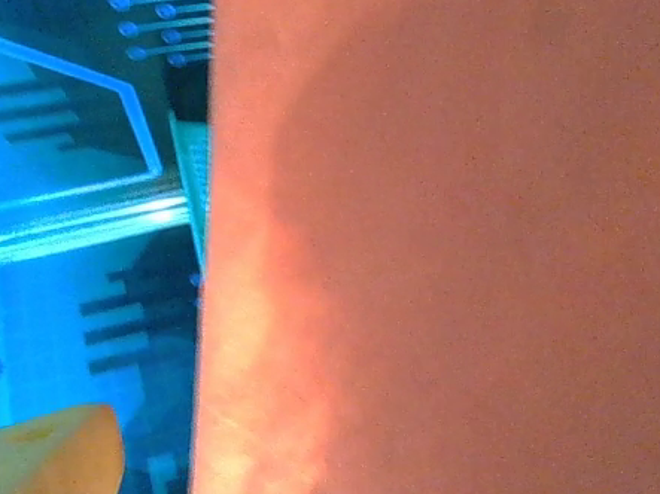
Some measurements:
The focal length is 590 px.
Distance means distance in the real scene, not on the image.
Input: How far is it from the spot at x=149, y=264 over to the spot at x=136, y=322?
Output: 9 cm
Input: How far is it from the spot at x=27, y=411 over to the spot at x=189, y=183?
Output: 43 cm
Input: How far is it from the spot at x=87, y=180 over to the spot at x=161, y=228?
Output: 14 cm
